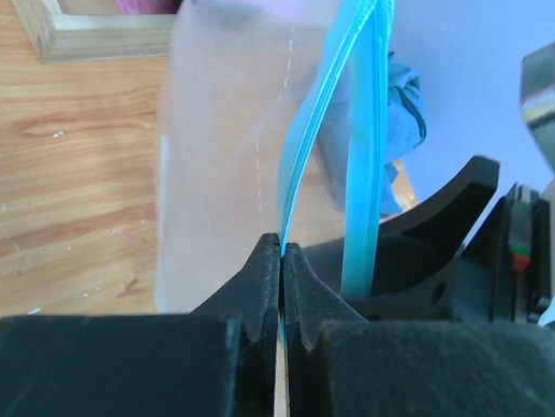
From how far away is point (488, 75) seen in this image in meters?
0.640

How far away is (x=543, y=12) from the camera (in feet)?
1.873

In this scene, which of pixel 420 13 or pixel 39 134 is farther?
pixel 420 13

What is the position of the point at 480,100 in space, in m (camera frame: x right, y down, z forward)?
(0.324, -0.172, 0.657)

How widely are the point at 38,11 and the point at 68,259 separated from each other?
0.688 ft

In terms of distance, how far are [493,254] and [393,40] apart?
68.6 centimetres

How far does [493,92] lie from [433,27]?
0.149 meters

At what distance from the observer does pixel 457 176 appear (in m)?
0.167

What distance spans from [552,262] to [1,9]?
45.4 centimetres

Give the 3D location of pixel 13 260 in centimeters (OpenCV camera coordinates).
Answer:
(-19.9, 3.9, 31.6)

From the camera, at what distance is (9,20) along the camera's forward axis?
1.212ft

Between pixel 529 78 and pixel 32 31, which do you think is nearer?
pixel 529 78

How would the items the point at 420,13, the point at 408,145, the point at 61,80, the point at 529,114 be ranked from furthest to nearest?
the point at 420,13 > the point at 408,145 > the point at 61,80 > the point at 529,114

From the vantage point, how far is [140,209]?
392 mm

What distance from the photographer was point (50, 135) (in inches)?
14.23

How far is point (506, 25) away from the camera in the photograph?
60.7 centimetres

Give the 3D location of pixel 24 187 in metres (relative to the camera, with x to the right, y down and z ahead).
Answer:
(-0.203, -0.017, 0.336)

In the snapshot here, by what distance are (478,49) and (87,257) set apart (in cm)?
62.5

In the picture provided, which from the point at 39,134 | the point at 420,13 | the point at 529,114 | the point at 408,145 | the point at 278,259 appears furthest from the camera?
the point at 420,13

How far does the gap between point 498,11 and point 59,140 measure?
62.3cm

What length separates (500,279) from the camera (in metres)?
0.126

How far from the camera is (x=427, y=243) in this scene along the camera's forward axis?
0.580ft

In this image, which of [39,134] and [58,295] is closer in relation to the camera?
[58,295]
